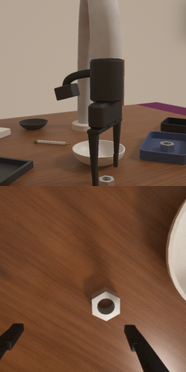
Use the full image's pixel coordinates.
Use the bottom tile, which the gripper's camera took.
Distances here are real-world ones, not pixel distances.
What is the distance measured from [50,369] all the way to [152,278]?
150 millimetres

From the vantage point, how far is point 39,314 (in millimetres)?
172

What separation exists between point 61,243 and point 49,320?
8.0cm

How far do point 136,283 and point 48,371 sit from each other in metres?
0.140

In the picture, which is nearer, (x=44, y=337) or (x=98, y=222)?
(x=98, y=222)

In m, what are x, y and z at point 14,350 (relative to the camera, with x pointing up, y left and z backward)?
(-0.079, 0.086, -0.183)

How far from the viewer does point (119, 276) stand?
0.162 m

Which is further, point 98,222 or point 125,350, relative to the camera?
point 125,350

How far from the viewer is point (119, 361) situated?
18.9cm

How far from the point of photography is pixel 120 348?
0.604ft

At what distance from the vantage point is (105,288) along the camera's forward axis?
15.9 cm

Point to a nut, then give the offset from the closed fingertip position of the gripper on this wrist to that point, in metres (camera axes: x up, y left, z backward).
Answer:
[109, 310], offset (0.010, -0.032, -0.024)

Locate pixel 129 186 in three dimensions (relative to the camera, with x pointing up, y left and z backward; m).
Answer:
(0.077, -0.031, -0.142)

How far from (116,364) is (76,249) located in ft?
0.440

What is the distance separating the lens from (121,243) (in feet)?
0.506

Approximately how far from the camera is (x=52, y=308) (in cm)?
17.0

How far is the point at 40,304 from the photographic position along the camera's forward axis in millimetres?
169
